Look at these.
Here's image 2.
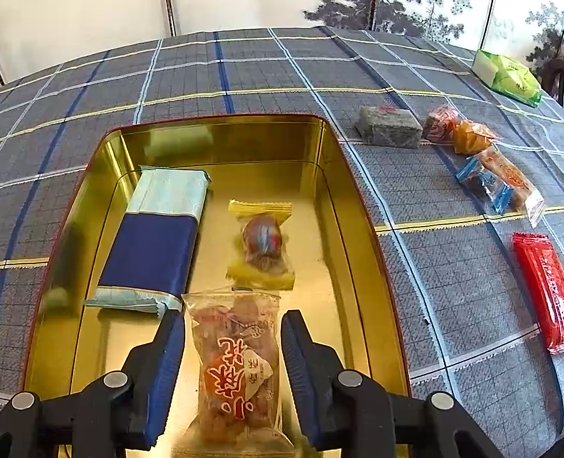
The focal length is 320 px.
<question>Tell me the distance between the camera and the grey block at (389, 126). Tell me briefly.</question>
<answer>Somewhere near 28.3 centimeters.</answer>
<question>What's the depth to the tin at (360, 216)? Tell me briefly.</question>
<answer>The camera is 18.2 centimeters from the tin at (360, 216).</answer>
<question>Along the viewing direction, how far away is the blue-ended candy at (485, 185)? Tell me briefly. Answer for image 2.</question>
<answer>25.5 centimeters or so.</answer>
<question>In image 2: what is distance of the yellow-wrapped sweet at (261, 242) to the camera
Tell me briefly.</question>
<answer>Approximately 19.0 centimeters.</answer>
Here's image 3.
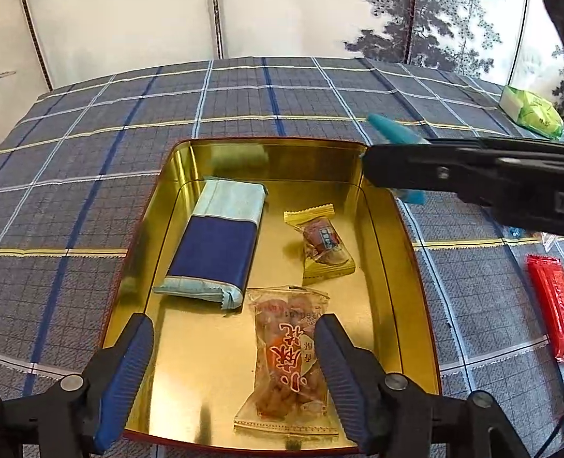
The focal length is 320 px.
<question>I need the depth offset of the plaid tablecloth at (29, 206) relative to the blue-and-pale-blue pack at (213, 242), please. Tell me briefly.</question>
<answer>The gap is 4.4 centimeters.</answer>
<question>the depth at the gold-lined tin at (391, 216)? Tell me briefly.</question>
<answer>22.4 centimeters or so.</answer>
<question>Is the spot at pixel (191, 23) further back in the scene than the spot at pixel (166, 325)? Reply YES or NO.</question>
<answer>YES</answer>
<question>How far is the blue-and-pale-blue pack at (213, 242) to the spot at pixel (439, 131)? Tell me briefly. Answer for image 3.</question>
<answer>Around 36.2 centimeters.</answer>
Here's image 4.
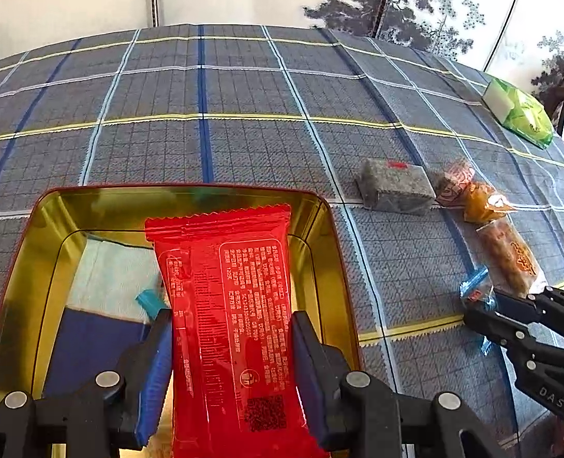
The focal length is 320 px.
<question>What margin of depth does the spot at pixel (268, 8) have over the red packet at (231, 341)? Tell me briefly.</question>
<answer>Approximately 45.9 centimeters.</answer>
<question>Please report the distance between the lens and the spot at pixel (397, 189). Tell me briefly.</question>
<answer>Roughly 23.8 centimeters from the viewpoint.</answer>
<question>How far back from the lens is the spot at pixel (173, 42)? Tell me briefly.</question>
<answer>Approximately 38.8 centimeters.</answer>
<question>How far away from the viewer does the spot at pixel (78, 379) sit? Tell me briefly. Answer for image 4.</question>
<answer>Maybe 12.7 centimeters.</answer>
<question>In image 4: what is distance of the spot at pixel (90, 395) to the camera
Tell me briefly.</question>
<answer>Close to 5.9 centimeters.</answer>
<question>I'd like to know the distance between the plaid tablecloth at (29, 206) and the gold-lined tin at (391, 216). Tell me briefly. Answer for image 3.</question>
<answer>About 36.4 centimeters, straight-line.</answer>
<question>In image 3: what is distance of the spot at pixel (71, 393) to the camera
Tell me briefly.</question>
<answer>Estimated at 6.1 centimeters.</answer>
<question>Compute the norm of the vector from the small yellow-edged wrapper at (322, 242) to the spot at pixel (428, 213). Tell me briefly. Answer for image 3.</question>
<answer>I'd say 13.1 centimeters.</answer>
